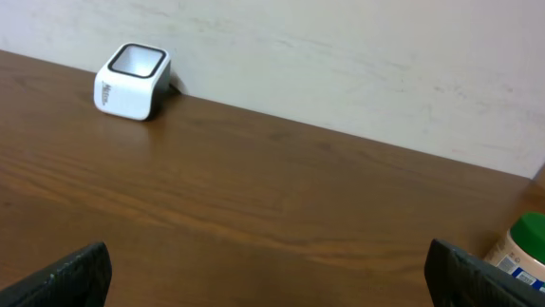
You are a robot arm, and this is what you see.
The jar at (535, 256) lies ahead of the gripper tips, along the gripper axis, by 6.2 inches.
The jar at (535, 256) lies to the gripper's right.
